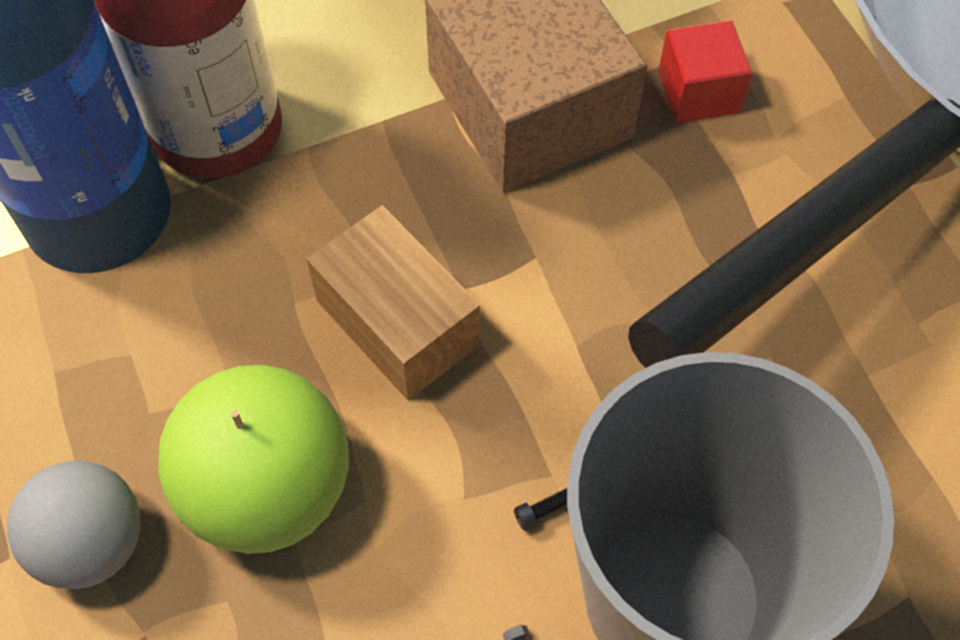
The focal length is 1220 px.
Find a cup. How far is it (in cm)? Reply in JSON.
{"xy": [726, 506], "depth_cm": 41.4}
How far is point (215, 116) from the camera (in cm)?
46.7
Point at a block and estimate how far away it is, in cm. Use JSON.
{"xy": [395, 301], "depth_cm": 43.8}
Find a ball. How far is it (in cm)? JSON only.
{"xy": [73, 524], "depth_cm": 39.2}
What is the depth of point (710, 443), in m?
0.387
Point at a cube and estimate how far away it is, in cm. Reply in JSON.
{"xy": [704, 71], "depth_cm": 49.2}
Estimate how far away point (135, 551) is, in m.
0.430
